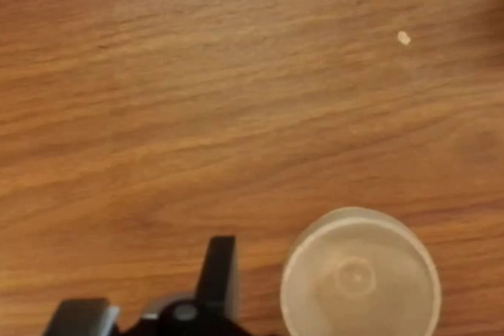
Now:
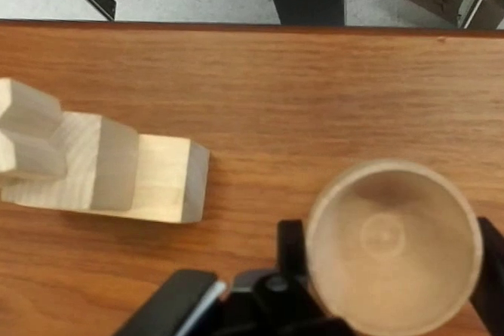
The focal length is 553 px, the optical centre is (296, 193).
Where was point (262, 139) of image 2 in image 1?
out of view
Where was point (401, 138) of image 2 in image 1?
out of view
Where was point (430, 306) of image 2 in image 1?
out of view
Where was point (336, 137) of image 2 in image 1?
out of view
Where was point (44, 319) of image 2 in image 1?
out of view
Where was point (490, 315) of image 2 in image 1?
on the gripper
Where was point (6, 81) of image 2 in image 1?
out of view
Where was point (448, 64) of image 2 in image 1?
out of view
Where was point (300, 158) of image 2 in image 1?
out of view
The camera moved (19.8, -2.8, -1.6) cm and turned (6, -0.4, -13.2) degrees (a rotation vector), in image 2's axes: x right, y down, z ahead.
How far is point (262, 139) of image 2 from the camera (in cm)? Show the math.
Same point in image 1: out of view, so can't triangulate
Depth by eye ≈ 22.3 cm
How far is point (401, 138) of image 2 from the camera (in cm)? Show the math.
Same point in image 1: out of view, so can't triangulate
Depth by eye ≈ 21.7 cm
